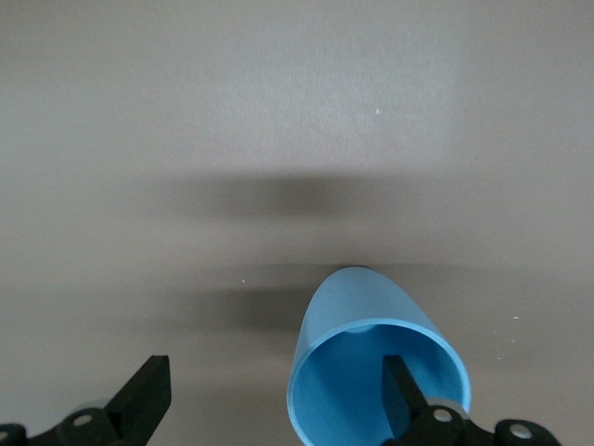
Straight-line range from the fingertips to the blue cup at 359,320: 4cm.
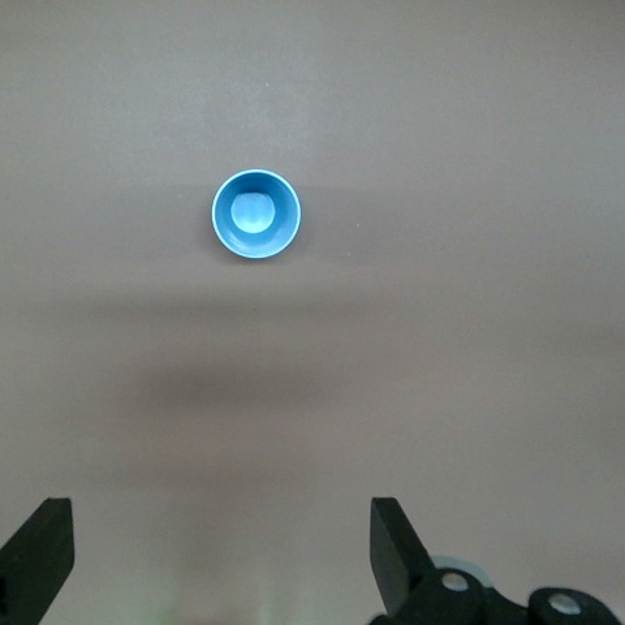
Straight-line range from the fingertips to the blue cup at 255,214: 43cm.
